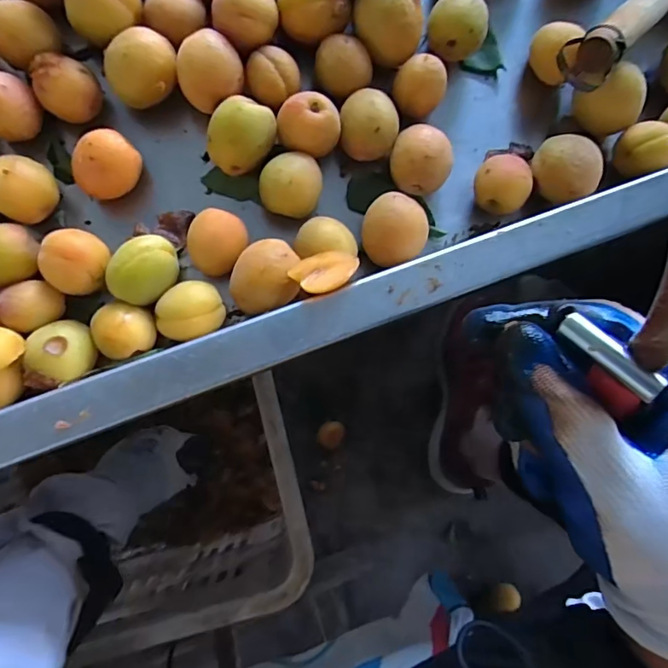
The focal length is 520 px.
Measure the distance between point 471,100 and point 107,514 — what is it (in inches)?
16.05

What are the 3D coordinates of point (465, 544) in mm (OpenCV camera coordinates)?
(179, 288, 708)

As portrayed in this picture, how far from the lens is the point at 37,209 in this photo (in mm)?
287

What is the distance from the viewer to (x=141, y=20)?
300 mm

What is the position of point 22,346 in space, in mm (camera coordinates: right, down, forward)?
(-165, 7, 270)

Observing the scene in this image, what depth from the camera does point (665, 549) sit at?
6.70 inches

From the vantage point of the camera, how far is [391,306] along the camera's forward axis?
27.6 centimetres

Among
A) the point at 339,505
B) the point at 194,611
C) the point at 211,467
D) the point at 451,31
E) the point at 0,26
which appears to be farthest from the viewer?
the point at 339,505

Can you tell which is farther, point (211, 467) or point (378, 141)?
point (211, 467)

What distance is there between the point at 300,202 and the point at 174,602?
0.364m

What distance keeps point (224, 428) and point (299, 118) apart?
16.06 inches

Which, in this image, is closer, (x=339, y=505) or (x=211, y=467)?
(x=211, y=467)

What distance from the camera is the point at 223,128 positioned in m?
0.289

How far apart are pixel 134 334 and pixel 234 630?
55.2cm

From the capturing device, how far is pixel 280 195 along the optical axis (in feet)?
0.969

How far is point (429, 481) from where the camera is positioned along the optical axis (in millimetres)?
717

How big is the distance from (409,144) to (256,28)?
11.0 cm

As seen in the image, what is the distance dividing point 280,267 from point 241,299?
0.028m

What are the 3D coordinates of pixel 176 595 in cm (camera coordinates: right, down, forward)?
(-14.3, 23.7, 46.2)

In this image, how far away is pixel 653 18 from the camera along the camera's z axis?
0.325 metres

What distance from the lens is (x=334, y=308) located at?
272mm

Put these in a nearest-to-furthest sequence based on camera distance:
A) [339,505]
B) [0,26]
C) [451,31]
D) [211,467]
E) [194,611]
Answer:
[0,26] → [451,31] → [194,611] → [211,467] → [339,505]
